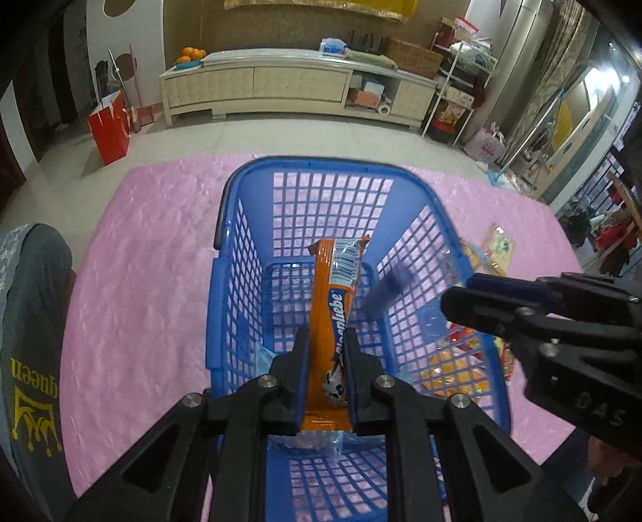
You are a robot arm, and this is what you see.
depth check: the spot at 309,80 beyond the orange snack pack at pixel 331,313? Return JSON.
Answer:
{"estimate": true}
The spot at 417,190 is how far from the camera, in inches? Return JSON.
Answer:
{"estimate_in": 8.3}
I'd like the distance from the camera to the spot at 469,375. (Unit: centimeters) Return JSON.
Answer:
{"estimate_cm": 14.7}
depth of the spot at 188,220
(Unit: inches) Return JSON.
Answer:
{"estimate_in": 11.8}
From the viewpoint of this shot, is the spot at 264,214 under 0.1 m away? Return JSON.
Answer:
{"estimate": false}
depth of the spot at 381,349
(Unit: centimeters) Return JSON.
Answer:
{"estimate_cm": 25.5}
